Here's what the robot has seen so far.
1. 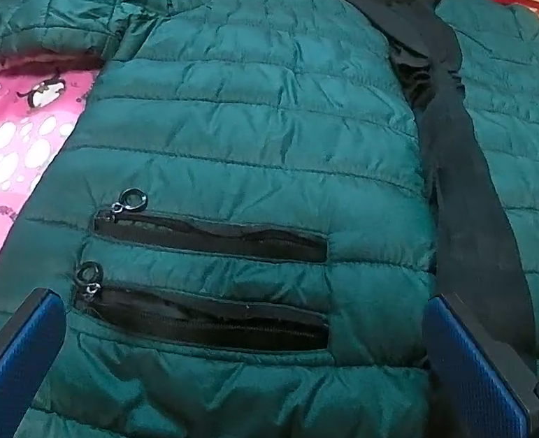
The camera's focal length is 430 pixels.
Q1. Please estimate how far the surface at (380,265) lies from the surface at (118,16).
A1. approx. 25.0 cm

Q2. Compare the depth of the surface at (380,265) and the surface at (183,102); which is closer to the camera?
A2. the surface at (380,265)

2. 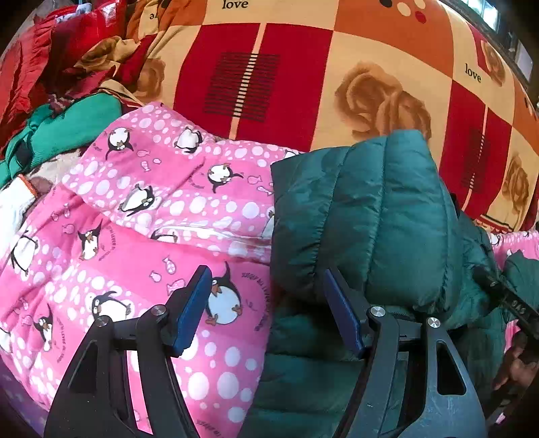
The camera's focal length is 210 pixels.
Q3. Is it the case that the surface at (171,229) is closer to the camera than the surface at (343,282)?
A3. no

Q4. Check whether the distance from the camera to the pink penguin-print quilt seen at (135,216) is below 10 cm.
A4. no

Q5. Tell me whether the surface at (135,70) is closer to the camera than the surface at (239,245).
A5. no

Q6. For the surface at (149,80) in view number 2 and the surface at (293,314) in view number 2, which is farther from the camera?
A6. the surface at (149,80) in view number 2

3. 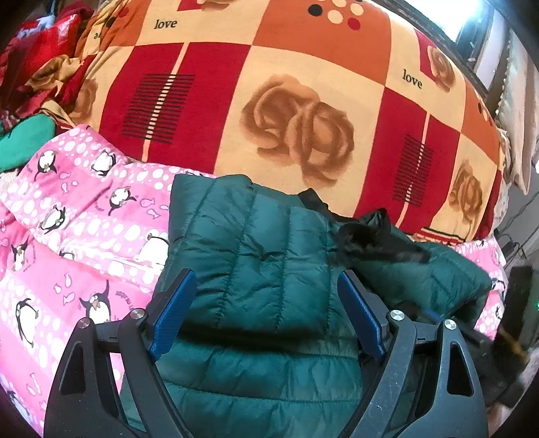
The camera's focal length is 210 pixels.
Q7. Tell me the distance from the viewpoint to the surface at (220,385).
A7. approx. 11.9 cm

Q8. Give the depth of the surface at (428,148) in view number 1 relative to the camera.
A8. approx. 25.0 cm

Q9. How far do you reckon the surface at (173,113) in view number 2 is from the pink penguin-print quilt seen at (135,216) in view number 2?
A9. approx. 20.8 cm

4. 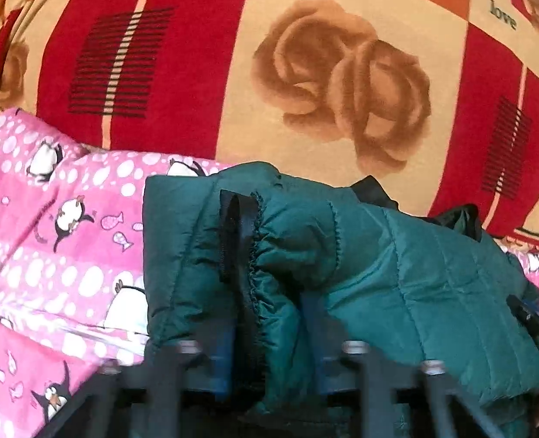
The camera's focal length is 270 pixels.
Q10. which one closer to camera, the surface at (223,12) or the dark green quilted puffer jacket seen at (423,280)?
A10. the dark green quilted puffer jacket seen at (423,280)

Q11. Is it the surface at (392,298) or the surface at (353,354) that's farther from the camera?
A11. the surface at (392,298)

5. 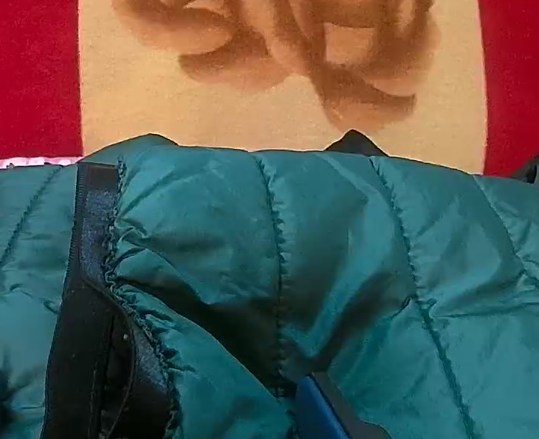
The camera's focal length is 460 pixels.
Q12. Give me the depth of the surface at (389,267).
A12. approx. 13.7 cm

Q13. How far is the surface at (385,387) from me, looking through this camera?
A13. approx. 11.9 cm

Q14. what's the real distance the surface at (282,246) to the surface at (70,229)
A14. approx. 6.9 cm

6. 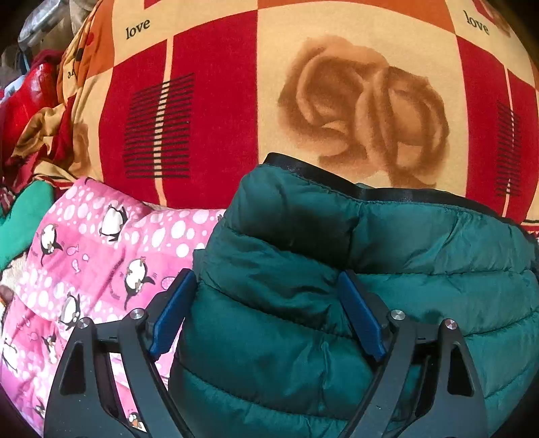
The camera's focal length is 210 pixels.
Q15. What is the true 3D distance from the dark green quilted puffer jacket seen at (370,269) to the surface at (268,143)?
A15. approx. 15.7 cm

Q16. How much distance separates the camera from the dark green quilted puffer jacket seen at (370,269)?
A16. approx. 11.7 cm

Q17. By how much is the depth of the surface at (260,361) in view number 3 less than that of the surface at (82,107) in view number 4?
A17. 10.1 cm

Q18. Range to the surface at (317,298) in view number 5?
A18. approx. 12.8 cm

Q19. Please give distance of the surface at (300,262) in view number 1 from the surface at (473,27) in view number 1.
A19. approx. 35.6 cm

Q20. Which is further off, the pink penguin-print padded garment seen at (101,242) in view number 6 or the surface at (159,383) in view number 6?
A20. the pink penguin-print padded garment seen at (101,242) in view number 6

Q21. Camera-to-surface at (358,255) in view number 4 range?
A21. approx. 14.0 cm

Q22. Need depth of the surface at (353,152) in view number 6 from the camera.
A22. approx. 19.1 cm

